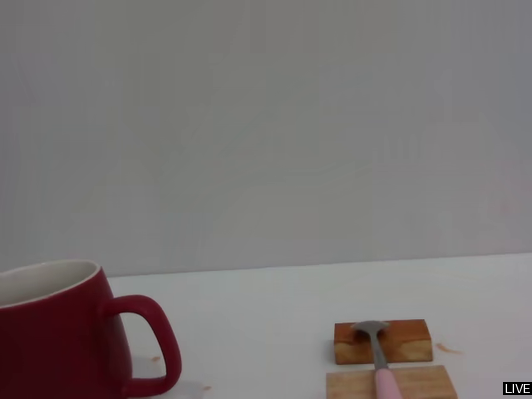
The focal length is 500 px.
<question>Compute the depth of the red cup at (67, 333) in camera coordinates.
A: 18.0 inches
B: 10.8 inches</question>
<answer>B</answer>
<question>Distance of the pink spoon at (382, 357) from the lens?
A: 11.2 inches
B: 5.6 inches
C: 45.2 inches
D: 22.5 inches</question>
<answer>A</answer>
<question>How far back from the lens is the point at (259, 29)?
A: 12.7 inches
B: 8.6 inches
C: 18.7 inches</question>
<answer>C</answer>
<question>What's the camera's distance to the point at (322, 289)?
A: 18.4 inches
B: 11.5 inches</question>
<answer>A</answer>
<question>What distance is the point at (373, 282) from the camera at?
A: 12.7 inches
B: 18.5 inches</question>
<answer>B</answer>
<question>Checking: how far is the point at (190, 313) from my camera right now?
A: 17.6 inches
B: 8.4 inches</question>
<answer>A</answer>
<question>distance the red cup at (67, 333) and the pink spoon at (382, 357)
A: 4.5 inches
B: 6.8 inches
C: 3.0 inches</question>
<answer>B</answer>
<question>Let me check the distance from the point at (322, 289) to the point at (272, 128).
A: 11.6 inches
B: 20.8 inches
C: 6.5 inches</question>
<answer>C</answer>
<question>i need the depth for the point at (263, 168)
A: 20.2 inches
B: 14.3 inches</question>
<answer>A</answer>
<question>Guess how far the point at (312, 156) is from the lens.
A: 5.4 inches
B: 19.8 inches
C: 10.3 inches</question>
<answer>B</answer>
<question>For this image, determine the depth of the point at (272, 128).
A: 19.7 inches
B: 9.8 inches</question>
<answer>A</answer>
